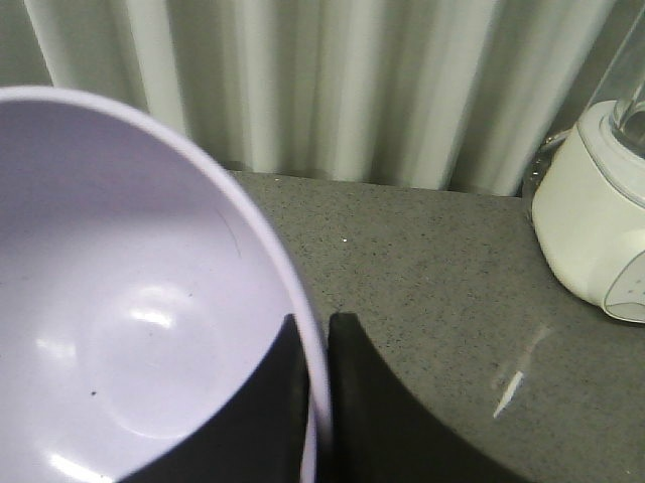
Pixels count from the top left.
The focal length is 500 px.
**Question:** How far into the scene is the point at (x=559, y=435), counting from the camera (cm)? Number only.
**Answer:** 48.9

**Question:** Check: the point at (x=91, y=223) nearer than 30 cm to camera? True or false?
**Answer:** True

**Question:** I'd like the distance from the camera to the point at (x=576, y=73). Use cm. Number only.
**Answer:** 61.9

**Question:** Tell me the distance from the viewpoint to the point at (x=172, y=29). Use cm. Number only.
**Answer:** 59.4

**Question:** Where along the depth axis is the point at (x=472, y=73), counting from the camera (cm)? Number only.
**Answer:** 61.2

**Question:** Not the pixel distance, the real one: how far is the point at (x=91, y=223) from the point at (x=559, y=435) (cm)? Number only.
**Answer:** 49.0

